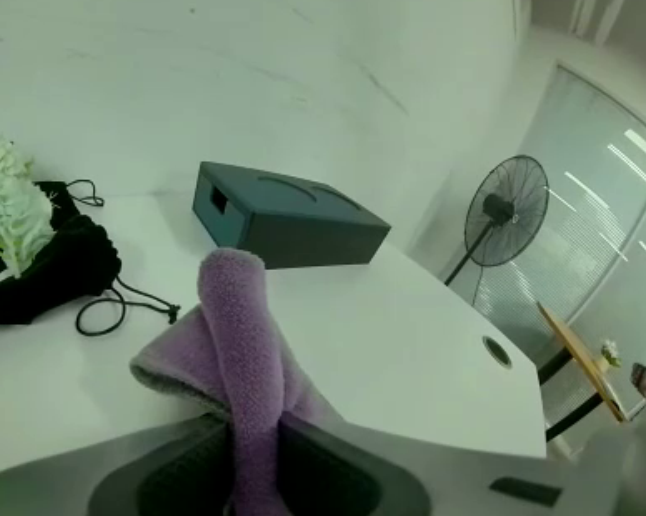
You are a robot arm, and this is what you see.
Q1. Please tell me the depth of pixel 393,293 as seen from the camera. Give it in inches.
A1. ~14 inches

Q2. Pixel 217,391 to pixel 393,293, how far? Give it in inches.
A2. ~12 inches

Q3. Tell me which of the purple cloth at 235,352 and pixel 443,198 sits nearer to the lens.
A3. the purple cloth at 235,352

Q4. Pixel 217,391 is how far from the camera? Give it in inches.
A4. ~3 inches

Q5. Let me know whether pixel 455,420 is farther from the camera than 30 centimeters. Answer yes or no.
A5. no

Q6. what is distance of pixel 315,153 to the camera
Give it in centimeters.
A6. ~54 centimeters

